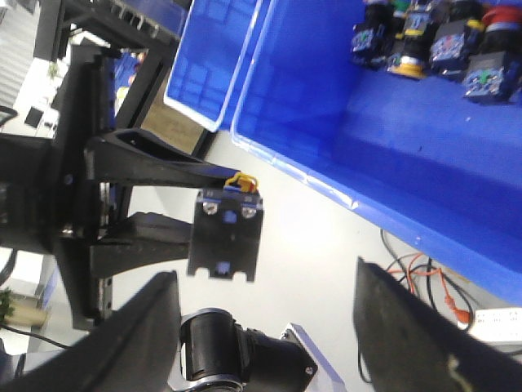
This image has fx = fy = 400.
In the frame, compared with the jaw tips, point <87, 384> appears lower.
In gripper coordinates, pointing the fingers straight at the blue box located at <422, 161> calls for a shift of 17.7 centimeters to the right and 6.0 centimeters down.
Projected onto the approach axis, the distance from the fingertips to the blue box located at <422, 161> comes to 33.4 centimeters.
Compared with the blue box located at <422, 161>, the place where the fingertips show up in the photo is lower.
